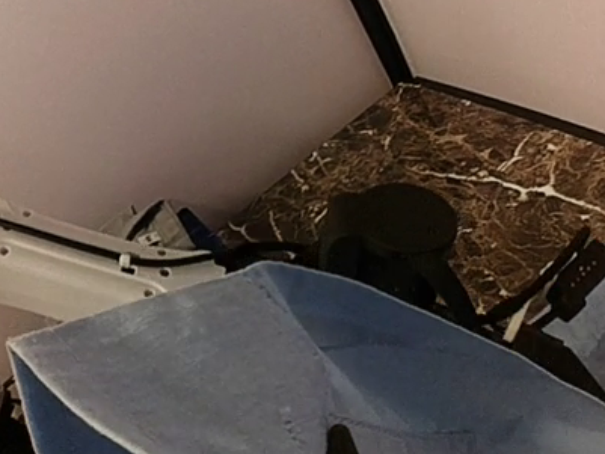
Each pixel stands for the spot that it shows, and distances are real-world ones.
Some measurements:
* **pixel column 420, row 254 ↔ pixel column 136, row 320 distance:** 17.9 centimetres.
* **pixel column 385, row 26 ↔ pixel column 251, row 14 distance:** 21.9 centimetres.
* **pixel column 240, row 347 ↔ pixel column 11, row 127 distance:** 63.7 centimetres.
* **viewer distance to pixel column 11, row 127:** 59.9 centimetres.
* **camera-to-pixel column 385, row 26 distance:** 76.5 centimetres.
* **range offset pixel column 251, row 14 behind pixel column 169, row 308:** 58.4 centimetres.
